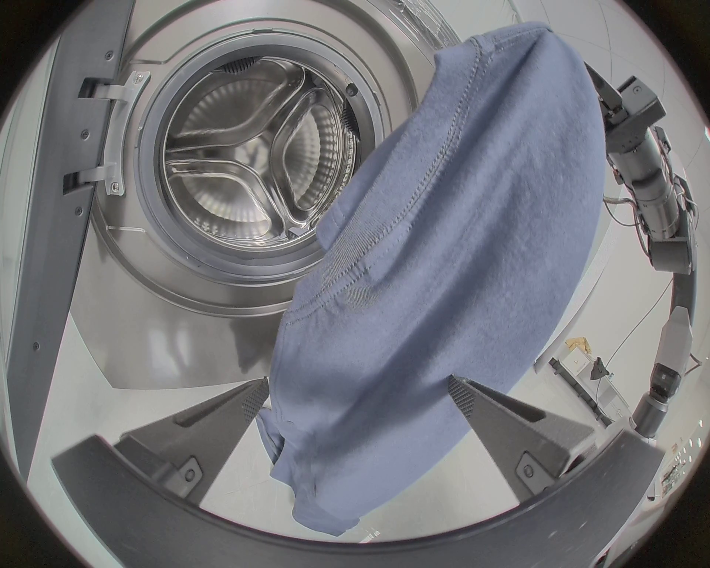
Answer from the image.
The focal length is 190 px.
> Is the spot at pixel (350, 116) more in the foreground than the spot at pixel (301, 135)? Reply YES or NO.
YES
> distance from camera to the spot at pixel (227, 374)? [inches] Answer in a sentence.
The spot at pixel (227, 374) sits about 13.7 inches away.
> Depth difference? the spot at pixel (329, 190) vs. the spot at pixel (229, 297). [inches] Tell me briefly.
Around 11.5 inches, I think.
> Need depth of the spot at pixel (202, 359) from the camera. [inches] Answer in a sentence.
The depth is 11.3 inches.
